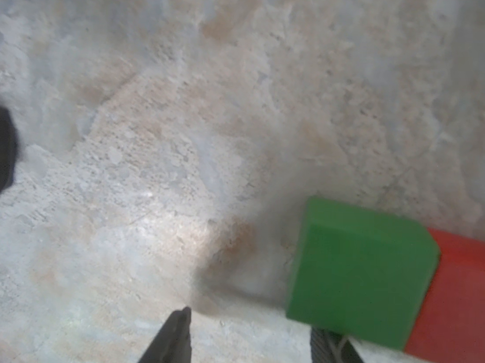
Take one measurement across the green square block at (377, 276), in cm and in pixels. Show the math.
Actual size ≈ 3.2 cm
Endpoints: (297, 254), (427, 291)
Size in the image = √((427 − 297)² + (291 − 254)²) = 135 px
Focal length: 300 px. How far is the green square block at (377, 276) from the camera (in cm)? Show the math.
Distance from the camera = focal length × actual size / size in the image = 300 × 3.2 / 135 = 7.1 cm
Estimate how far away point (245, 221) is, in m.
0.095
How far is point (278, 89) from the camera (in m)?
0.083
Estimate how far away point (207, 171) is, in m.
0.094
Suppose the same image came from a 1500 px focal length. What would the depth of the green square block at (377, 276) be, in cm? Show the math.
Distance from the camera = focal length × actual size / size in the image = 1500 × 3.2 / 135 = 35.6 cm
